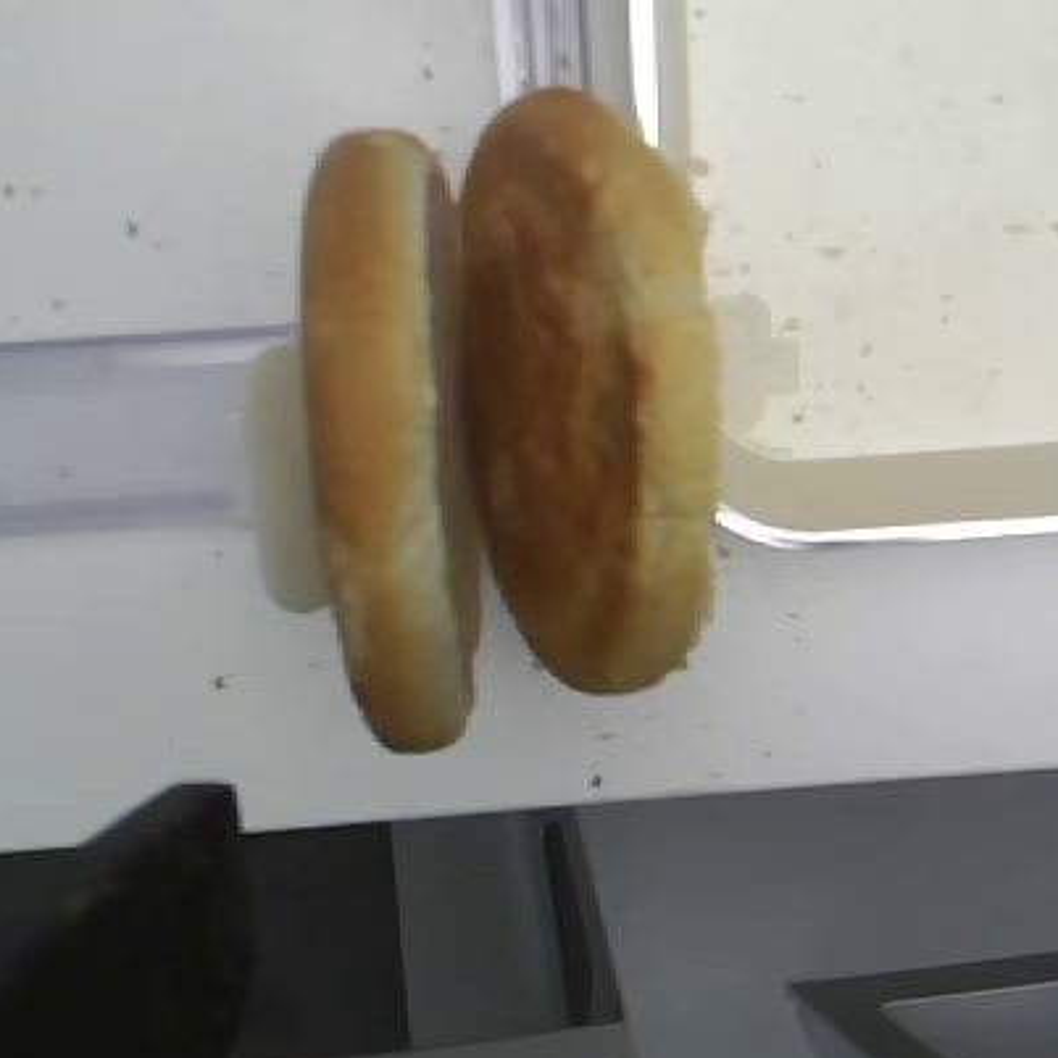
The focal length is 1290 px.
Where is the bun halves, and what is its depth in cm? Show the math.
Pixel: (522, 422)
Opposite edges: (576, 91), (606, 693)
Apparent span = √((606 − 576)² + (693 − 91)²) = 603 px
True span ≈ 8.4 cm
Distance from the camera = focal length × true span / apparent span = 1290 × 8.4 / 603 = 18.0 cm
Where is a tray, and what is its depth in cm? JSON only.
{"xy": [1009, 488], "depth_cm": 23.6}
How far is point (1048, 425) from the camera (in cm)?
24.8
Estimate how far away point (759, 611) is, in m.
0.257
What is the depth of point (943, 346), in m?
0.241
